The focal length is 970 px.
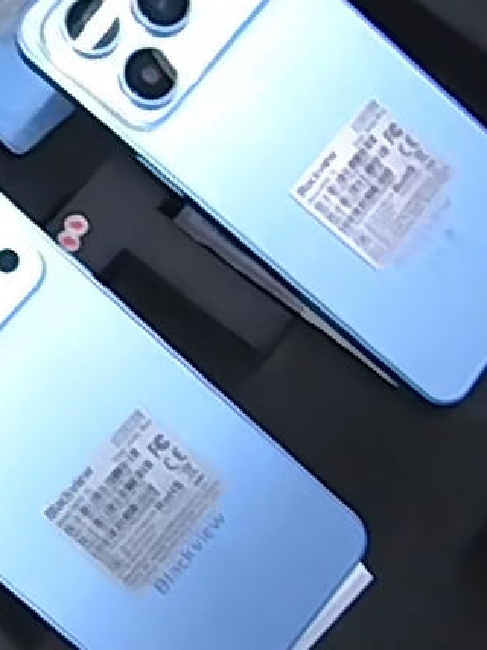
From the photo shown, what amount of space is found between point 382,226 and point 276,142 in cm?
3.9

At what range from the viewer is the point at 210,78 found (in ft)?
0.899

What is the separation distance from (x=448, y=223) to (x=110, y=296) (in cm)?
10.2

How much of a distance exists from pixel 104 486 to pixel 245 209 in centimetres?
8.6

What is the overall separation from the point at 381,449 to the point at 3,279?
116 mm

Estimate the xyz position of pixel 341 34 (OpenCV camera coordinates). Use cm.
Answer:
(2.8, -8.4, 28.7)

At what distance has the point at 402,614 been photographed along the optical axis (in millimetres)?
270

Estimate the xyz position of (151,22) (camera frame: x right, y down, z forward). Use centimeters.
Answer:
(-2.5, -8.3, 26.9)

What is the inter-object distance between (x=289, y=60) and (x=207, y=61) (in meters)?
0.025

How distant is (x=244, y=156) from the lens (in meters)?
0.275

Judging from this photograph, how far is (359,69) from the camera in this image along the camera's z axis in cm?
28.8

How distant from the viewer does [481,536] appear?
0.267 m

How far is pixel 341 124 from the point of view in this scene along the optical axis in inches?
11.22

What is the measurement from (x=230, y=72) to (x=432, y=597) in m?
0.157

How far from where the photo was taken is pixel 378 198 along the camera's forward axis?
28.5 centimetres

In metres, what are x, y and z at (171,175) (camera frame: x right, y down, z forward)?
(-0.020, -0.041, 0.269)

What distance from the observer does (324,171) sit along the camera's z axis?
281 mm

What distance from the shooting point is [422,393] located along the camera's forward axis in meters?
0.281
